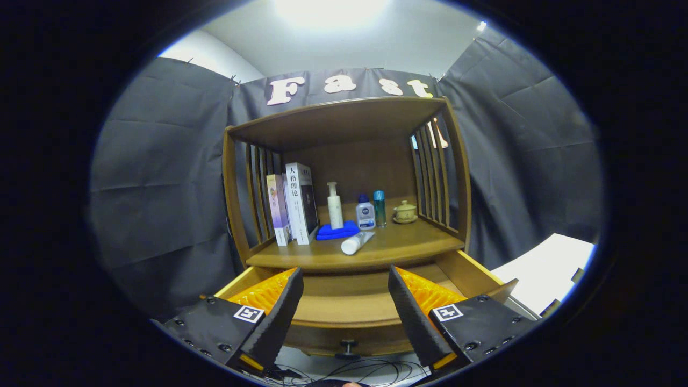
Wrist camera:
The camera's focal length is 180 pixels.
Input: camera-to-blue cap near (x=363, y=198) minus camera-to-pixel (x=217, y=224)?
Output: -16.9 centimeters.
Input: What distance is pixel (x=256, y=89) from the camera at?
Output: 109.5 centimeters.
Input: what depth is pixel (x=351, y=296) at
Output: 36.0 centimeters.
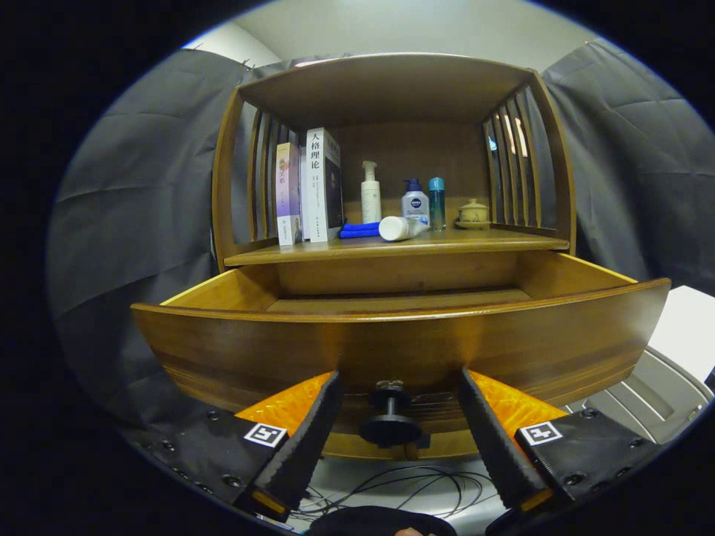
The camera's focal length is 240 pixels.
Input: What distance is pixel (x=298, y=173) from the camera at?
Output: 46.7 centimeters.
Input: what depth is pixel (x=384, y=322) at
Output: 12.9 centimeters.
